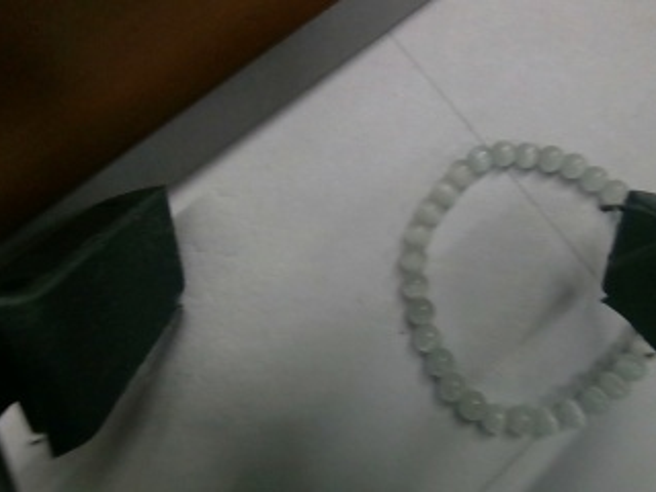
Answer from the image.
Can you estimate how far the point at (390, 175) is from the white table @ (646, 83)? 7.0 cm
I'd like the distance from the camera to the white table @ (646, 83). Its depth is about 10.4 cm.
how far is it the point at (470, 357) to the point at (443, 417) Best guess: 1.4 cm.
